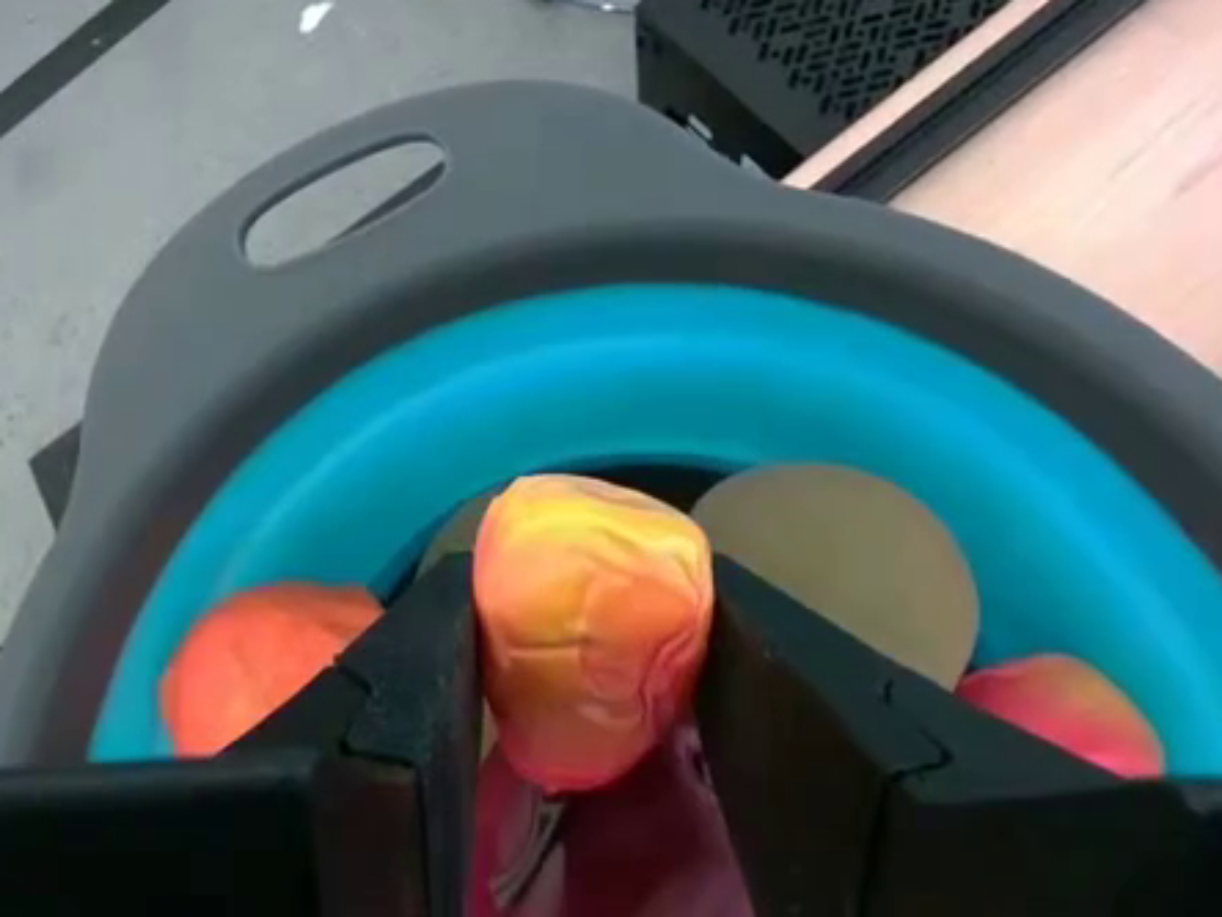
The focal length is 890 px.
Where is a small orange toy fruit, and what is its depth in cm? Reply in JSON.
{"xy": [1052, 695], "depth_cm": 13.4}
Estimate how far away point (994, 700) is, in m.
0.135
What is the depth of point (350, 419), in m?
0.149
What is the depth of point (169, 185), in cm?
135.6
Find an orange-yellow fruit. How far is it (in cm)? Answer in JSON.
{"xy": [282, 629], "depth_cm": 13.4}
